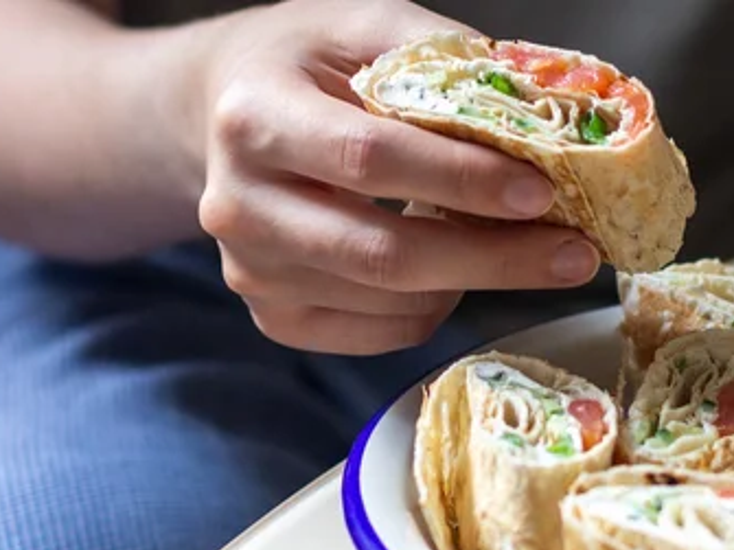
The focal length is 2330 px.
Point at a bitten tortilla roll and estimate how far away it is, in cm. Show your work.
Location: (548, 134)
Endpoints: (399, 47), (693, 213)
Size in pixels = √((693 - 399)² + (213 - 47)²) = 338 px
Physical size ≈ 7.2 cm
Distance = focal length · physical size / size in pixels = 2330 · 7.2 / 338 = 49.6 cm
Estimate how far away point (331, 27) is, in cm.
54.4
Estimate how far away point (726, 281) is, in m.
0.554
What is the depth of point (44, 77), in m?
0.655
